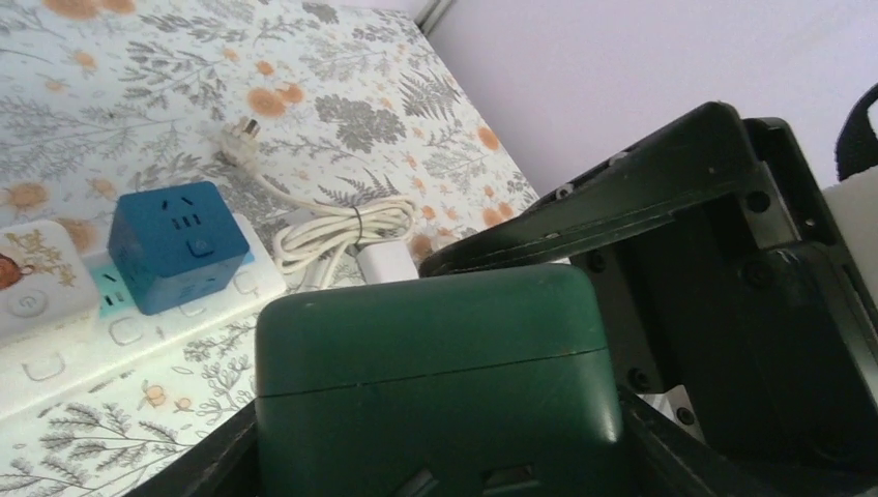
If you crop this photo a little at a time from the top edge, which of the blue socket cube seen at (x=178, y=249) or the plug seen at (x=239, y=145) gets cut off first?
the plug

Which has less clearance from the photo's top edge, the blue socket cube seen at (x=178, y=249) or the white power strip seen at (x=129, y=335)?
the blue socket cube

If the robot shifts sideways to the camera's right, does it go toward or away from the white power strip?
away from

Would `dist(the white power strip) < dist(the plug)` evaluate to true, with dist measured from the camera?
yes

If the plug were moved to exactly where the white power strip is, would it look smaller in the photo?
no

